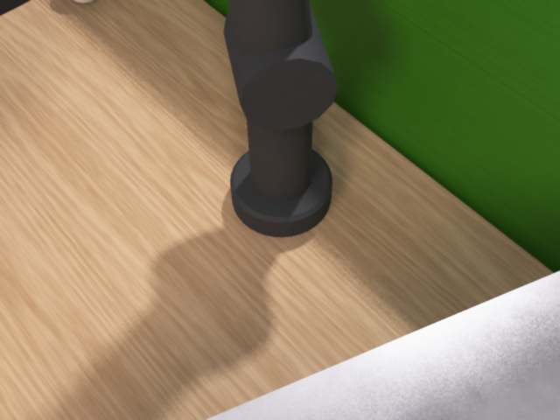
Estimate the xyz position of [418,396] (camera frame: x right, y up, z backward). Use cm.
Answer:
(8.4, -11.3, -43.7)

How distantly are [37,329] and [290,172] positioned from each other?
0.28 m

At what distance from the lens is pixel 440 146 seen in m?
0.76

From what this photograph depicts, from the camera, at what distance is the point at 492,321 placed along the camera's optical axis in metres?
0.47

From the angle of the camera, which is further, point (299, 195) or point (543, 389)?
point (299, 195)

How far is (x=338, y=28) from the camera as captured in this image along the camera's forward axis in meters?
0.78

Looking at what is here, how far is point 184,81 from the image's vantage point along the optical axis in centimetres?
87.5

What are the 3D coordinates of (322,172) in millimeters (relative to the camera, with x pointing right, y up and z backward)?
(44, 39, -747)

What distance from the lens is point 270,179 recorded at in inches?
27.54

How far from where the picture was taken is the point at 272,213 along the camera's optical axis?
2.359ft

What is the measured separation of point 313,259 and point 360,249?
4.9 centimetres

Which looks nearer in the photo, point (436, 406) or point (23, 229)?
point (436, 406)

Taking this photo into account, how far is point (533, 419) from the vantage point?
1.404 feet

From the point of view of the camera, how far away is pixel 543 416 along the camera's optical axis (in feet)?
1.41

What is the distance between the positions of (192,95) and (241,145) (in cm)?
9.9

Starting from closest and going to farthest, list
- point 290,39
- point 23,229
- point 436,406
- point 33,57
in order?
point 436,406
point 290,39
point 23,229
point 33,57

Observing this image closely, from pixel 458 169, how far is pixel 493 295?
13.7 centimetres

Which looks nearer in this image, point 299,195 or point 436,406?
point 436,406

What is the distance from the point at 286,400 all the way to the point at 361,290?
28.4 centimetres

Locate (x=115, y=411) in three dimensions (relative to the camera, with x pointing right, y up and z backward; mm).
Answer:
(-146, -179, -641)

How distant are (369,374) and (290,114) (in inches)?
9.65

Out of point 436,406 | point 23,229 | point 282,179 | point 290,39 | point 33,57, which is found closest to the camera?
point 436,406

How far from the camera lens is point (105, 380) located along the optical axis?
658 millimetres
